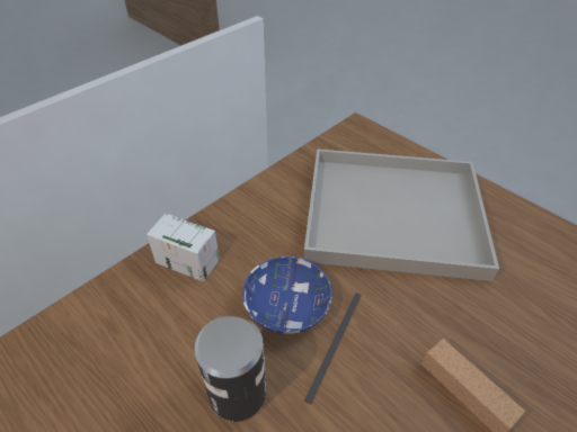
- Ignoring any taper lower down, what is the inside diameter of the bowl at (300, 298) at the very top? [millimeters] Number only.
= 111
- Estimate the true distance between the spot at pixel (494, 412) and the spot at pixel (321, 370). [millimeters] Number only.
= 190
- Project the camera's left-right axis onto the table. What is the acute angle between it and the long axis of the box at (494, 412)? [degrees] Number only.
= 51
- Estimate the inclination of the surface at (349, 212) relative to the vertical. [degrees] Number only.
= 90
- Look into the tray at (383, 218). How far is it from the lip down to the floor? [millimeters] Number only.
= 24
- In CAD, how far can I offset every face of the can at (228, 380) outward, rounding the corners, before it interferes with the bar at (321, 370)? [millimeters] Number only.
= 44
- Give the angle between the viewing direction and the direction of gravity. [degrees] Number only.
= 44
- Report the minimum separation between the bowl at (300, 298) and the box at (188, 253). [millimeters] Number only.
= 64
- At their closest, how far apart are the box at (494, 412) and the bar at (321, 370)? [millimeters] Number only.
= 100
